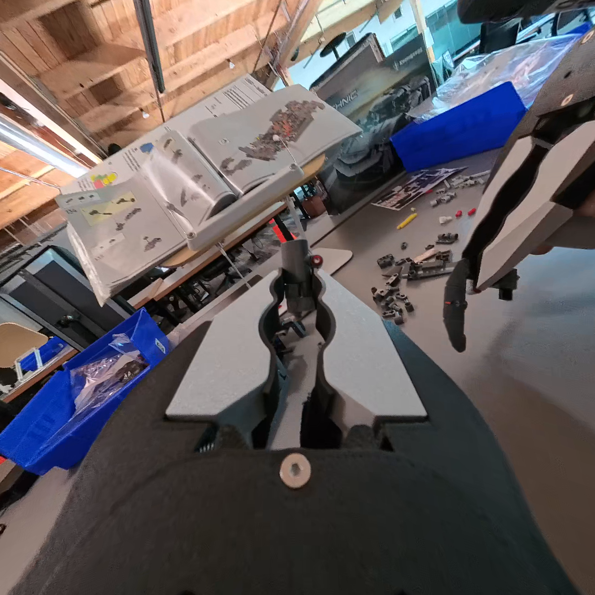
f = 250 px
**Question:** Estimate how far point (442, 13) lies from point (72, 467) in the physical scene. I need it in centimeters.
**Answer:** 728.6

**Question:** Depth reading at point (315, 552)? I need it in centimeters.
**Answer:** 4.0

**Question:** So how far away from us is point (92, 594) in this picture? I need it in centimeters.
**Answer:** 3.6

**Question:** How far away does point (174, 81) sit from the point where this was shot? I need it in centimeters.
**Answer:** 464.3

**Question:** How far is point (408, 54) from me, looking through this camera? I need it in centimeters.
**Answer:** 61.8

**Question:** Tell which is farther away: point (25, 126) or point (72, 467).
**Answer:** point (25, 126)

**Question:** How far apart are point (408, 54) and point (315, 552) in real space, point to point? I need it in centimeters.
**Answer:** 90.7

